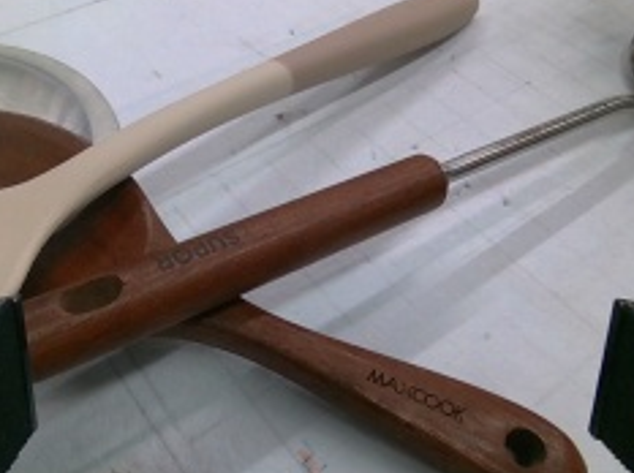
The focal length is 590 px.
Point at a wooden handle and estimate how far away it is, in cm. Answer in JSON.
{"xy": [91, 316], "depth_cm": 14.2}
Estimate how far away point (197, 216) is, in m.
0.201
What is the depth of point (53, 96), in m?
0.231
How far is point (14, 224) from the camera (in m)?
0.157
